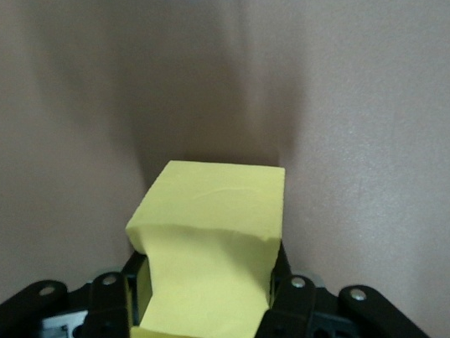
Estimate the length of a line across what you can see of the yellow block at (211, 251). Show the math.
Actual size ≈ 5.7 cm
Edge pixels: (134, 248), (276, 255)
Size in pixels = √((276 − 134)² + (255 − 248)²) = 142 px
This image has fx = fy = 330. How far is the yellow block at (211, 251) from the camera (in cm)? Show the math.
Depth = focal length × actual size ÷ size in pixels = 330 × 5.7 ÷ 142 = 13.2 cm
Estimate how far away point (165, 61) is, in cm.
16.9
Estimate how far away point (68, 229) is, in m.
0.214
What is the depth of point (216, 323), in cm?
13.7
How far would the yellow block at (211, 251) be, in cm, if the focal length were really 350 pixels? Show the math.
Depth = focal length × actual size ÷ size in pixels = 350 × 5.7 ÷ 142 = 14.0 cm
